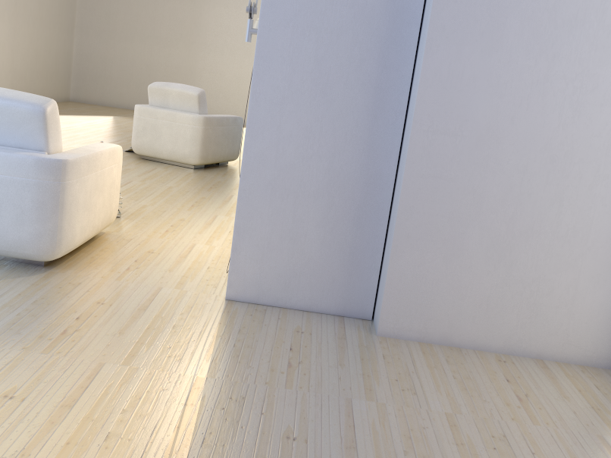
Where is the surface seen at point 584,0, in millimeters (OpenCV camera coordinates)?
(1138, -935, 2747)

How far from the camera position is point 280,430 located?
2.16 m

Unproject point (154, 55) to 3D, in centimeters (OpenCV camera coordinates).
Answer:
(-300, -343, 1315)

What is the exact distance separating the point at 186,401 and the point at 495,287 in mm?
1494

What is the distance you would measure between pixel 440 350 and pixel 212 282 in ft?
3.98

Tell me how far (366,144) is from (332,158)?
0.17m

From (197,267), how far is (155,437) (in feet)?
5.77

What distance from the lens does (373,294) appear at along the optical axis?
10.6 ft

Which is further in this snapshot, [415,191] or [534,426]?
[415,191]

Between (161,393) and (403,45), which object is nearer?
(161,393)

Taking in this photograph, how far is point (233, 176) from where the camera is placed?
6966mm

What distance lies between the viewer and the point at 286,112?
121 inches

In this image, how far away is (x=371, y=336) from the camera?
3073mm

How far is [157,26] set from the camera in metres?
13.0

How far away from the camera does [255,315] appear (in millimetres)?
3124

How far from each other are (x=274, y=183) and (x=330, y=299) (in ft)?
2.06

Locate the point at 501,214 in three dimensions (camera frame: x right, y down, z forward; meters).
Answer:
(0.85, -0.07, 2.95)

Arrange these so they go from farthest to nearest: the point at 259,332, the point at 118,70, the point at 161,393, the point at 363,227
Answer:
the point at 118,70, the point at 363,227, the point at 259,332, the point at 161,393

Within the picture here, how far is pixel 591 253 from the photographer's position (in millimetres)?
2978

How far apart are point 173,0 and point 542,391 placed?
11908mm

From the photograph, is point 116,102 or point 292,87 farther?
point 116,102

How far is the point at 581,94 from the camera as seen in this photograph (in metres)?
2.83

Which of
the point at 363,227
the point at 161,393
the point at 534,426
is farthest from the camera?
the point at 363,227
